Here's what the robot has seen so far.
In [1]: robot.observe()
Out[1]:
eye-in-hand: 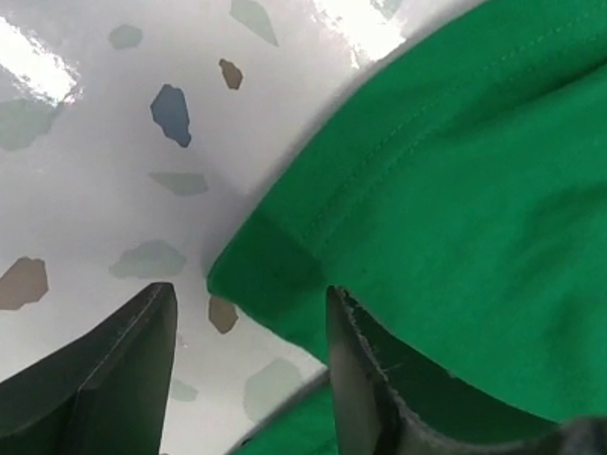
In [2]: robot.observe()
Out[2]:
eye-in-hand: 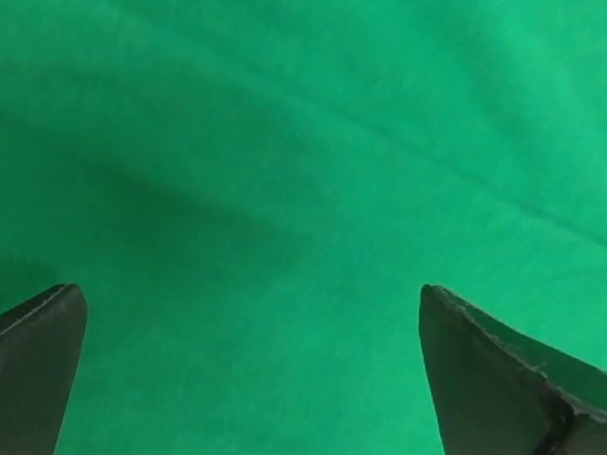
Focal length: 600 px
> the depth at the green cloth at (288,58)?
16.6 cm
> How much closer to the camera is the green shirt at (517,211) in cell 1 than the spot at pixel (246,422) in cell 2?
3.3 cm
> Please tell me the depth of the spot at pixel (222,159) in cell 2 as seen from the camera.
16.7 cm
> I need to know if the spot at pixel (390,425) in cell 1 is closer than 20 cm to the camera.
Yep
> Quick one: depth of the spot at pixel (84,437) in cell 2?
17.4 cm
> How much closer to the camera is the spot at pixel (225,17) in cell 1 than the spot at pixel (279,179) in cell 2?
3.7 cm
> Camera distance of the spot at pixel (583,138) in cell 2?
23.1 cm
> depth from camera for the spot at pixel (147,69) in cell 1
14.1 cm
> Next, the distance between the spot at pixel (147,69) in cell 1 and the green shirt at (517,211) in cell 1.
10.5 cm
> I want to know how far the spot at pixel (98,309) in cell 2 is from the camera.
16.4 cm
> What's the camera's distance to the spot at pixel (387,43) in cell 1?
14.9 cm
